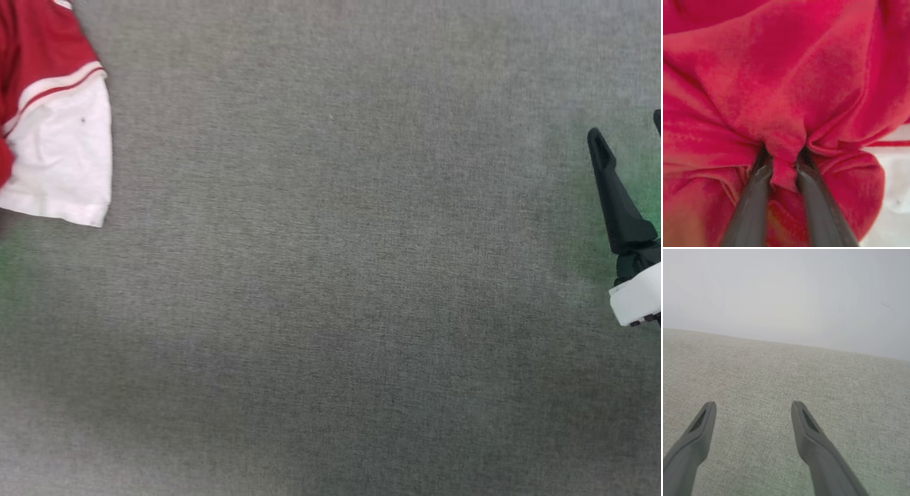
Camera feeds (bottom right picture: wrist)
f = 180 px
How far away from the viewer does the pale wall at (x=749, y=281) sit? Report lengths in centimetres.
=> Looks like 38.8 cm.
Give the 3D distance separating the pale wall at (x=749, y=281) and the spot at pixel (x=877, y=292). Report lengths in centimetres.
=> They're about 24.3 cm apart.
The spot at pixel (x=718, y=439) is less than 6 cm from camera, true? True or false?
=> false
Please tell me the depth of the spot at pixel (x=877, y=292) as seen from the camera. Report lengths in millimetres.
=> Looks like 368 mm.
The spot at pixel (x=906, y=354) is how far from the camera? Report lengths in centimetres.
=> It's roughly 42.3 cm from the lens.
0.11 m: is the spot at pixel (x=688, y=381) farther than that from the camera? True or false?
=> true
